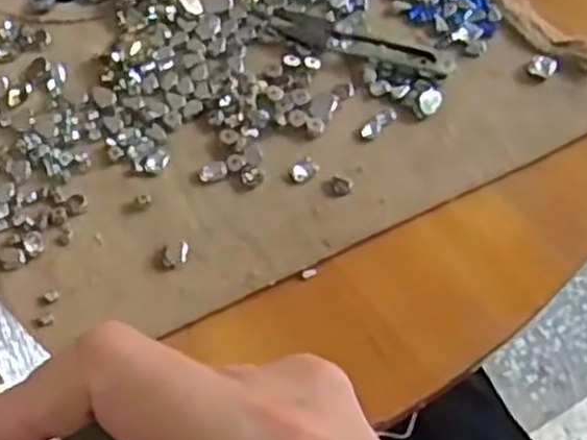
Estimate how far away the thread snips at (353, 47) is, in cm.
46.9
